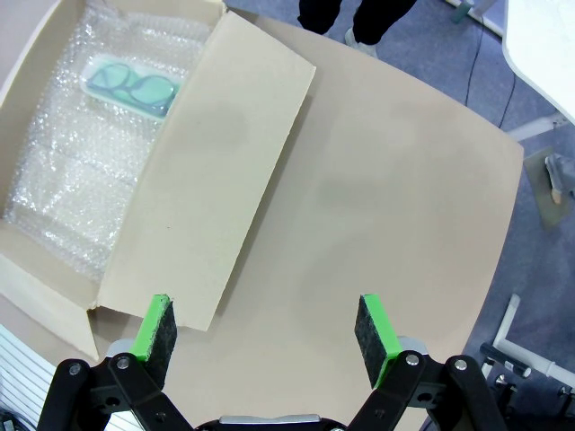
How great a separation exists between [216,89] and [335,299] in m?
0.279

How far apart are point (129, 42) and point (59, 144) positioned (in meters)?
0.177

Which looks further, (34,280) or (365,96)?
(365,96)

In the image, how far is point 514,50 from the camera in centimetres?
42.7

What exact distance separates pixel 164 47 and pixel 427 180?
401 millimetres

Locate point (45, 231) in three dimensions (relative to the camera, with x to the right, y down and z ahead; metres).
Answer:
(-0.341, 0.013, 0.366)

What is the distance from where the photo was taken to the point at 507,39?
42.8 centimetres

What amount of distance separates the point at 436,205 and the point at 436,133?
0.327 feet

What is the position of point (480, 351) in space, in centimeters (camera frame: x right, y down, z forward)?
(91.4, 61.8, 127.3)

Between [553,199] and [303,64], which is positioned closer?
[303,64]

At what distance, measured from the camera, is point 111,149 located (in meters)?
0.379

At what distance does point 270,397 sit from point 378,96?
0.425 metres

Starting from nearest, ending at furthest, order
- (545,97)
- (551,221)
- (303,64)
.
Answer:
(303,64), (545,97), (551,221)

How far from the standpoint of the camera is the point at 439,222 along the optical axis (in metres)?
0.401

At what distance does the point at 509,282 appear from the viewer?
1.287m

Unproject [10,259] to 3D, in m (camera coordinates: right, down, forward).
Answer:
(-0.317, 0.044, 0.271)

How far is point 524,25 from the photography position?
1.421 ft

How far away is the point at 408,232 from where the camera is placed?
15.67 inches

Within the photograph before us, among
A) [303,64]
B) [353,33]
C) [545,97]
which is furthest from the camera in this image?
[353,33]

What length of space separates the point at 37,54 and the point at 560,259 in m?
2.115

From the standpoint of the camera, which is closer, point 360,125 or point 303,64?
point 303,64

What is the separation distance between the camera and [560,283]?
4.277 feet

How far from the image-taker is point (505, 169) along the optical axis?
409 mm
